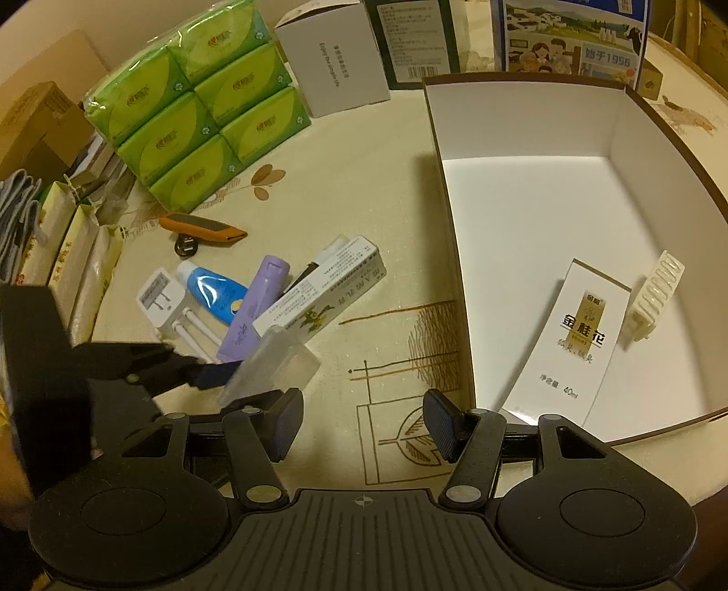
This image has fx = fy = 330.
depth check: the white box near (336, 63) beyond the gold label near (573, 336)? Yes
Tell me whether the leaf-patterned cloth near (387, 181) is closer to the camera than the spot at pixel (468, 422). No
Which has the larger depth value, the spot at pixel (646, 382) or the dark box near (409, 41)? The dark box near (409, 41)
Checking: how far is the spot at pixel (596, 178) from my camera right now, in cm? 31.0 cm
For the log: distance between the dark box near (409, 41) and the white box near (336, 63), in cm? 11.9 cm
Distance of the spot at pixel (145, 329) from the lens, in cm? 37.5 cm
